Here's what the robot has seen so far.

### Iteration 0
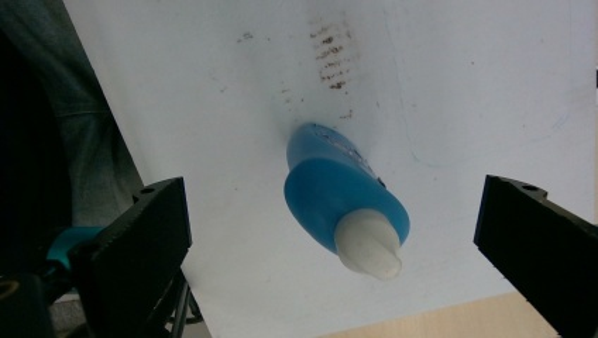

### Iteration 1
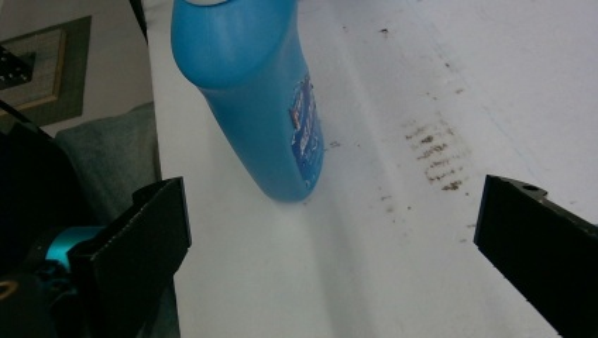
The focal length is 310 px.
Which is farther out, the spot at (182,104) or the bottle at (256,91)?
spot at (182,104)
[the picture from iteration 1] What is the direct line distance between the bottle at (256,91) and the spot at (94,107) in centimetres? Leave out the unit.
133.1
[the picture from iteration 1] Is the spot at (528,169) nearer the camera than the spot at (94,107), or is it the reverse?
spot at (528,169)
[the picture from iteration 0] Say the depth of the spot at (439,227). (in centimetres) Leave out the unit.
36.7
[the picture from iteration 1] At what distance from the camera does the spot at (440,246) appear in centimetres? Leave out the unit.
22.9
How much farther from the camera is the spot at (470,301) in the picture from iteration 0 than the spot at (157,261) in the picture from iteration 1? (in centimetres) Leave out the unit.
33.1
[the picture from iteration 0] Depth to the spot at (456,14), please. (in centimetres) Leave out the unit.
30.2
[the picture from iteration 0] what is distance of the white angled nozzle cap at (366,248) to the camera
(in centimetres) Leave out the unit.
15.2
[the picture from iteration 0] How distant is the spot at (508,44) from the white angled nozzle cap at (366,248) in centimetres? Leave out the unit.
29.1
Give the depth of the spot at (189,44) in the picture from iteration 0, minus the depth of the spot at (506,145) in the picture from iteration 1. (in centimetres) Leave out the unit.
5.5
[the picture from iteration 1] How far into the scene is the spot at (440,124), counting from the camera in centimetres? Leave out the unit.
27.0
